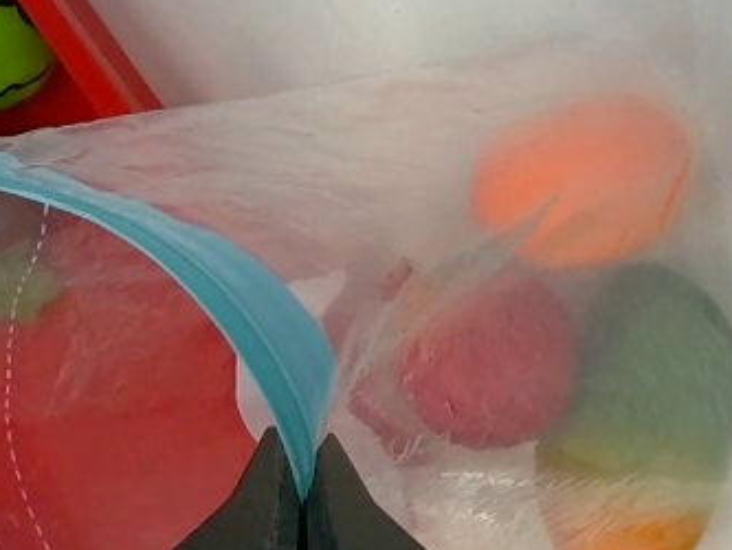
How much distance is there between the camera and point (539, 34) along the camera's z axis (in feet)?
1.210

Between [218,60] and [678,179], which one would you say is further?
[218,60]

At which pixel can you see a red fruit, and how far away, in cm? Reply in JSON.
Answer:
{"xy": [491, 353], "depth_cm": 31.9}

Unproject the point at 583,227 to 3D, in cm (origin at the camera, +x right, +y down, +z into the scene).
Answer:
(8.3, -1.8, 33.8)

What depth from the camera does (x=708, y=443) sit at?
0.329m

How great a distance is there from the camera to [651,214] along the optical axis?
1.124 ft

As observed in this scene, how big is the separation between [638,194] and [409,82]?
111mm

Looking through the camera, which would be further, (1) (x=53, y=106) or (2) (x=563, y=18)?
(1) (x=53, y=106)

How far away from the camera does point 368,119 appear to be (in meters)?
0.392

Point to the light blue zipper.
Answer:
(238, 298)

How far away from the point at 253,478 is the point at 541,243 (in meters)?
0.238

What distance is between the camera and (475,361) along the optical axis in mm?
318

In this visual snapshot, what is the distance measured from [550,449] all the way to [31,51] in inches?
12.17

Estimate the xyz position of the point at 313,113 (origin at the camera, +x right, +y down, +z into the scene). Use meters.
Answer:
(-0.025, -0.074, 0.403)

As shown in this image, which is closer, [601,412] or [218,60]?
[601,412]

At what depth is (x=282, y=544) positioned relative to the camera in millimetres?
93

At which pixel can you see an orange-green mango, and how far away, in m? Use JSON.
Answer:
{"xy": [645, 441], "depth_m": 0.323}

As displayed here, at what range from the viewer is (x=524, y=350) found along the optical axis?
32.2 centimetres

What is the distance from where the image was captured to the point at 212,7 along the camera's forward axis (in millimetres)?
433

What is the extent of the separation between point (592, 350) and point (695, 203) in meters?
0.073
